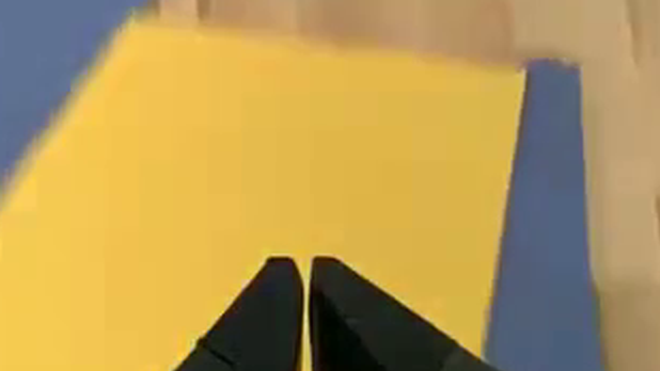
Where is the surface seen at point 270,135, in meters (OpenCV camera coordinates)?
(-0.025, -0.021, 0.283)

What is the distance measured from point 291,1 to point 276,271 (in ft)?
0.71

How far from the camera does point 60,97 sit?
0.959 ft

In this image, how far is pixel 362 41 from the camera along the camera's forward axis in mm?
290

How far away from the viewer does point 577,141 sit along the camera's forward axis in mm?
275

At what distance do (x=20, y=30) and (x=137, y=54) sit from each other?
0.194 ft

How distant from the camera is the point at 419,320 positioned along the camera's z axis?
8.4 cm

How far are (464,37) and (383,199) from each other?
0.244 ft

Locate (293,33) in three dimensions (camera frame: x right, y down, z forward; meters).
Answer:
(-0.016, -0.065, 0.292)

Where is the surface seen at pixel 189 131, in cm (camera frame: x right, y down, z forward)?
(-6.0, -2.3, 28.6)

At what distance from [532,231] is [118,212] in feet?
0.54

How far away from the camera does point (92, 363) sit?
268 millimetres

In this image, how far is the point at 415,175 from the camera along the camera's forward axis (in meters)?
0.28

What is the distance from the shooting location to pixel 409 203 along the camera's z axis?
0.27 metres

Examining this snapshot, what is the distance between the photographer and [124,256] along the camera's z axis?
0.905ft

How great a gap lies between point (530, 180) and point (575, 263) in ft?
0.11

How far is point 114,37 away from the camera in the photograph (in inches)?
11.69

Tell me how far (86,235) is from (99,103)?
2.29 inches
